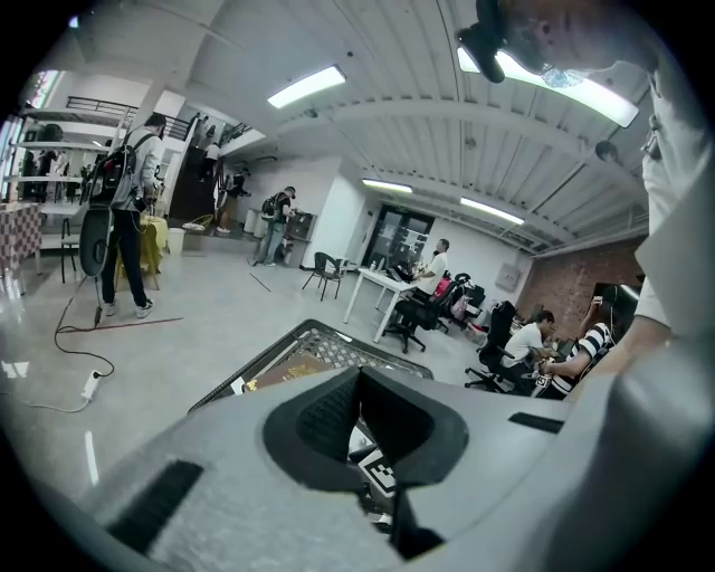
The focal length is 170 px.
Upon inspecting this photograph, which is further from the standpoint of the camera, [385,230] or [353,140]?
[385,230]

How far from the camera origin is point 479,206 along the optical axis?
2395 millimetres

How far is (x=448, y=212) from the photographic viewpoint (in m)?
3.926

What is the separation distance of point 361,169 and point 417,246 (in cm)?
251.0

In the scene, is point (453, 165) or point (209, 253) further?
point (209, 253)

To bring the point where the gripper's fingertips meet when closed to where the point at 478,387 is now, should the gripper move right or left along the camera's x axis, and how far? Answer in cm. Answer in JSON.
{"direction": "right", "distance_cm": 150.0}

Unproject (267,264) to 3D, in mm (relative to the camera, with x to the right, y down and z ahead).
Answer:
(-1832, -411, 3174)

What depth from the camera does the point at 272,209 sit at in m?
2.824

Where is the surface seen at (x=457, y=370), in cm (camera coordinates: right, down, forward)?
(133.6, 115.4, 191.7)

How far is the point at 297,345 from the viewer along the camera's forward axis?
1.874 feet

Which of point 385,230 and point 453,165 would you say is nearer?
point 453,165

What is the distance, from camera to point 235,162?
467.8cm

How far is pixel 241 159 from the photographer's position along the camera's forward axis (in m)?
4.546

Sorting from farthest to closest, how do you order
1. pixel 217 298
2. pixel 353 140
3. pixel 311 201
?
pixel 311 201, pixel 353 140, pixel 217 298

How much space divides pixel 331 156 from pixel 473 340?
5253mm

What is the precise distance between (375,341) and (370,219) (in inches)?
158.04

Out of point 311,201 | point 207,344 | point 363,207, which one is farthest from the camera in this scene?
point 363,207

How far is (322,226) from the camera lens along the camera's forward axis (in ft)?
12.036

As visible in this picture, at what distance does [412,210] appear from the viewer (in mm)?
4408

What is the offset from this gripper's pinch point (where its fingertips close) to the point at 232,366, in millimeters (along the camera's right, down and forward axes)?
(-881, 527, 841)

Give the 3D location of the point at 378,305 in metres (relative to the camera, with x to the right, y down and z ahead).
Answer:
(0.376, 0.389, 3.050)

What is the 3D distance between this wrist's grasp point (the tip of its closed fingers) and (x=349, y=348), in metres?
0.603

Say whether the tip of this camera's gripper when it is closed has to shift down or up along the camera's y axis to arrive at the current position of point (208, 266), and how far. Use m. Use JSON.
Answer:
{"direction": "up", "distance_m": 0.335}

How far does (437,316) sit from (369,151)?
10.710ft

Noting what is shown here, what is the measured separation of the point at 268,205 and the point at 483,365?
474.6 centimetres

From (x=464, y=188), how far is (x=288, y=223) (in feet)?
13.179

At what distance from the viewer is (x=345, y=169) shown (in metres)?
3.468
